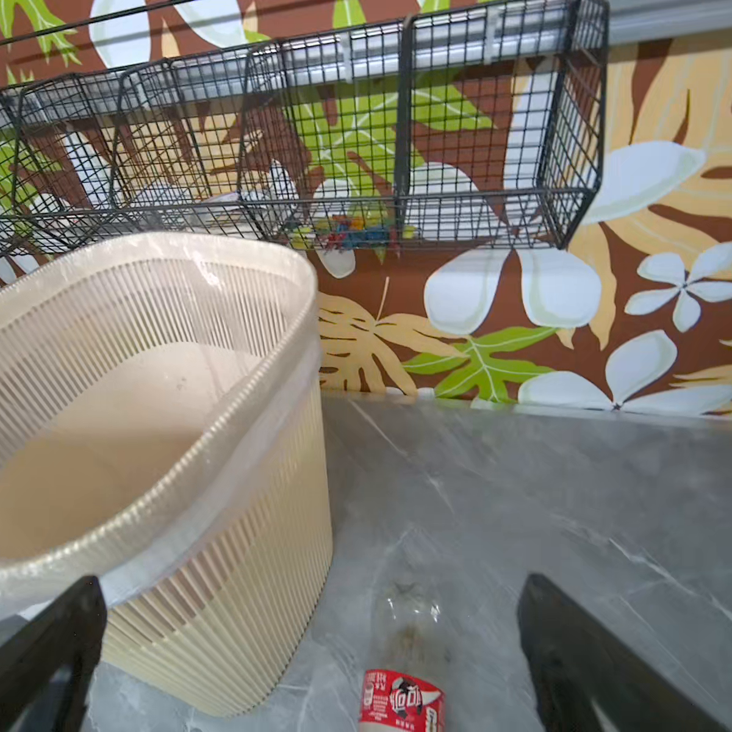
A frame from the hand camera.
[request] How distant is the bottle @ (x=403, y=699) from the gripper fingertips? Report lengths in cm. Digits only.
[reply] 27.2
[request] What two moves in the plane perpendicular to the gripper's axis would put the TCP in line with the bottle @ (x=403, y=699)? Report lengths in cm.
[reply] right: 7.1; down: 24.4
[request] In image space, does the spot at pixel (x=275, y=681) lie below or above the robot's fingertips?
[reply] below
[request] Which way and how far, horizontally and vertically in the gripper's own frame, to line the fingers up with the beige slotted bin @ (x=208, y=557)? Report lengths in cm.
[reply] left: 4.7; down: 8.5
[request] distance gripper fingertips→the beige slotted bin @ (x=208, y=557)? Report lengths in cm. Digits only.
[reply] 12.6
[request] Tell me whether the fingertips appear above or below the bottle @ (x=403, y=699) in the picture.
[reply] above
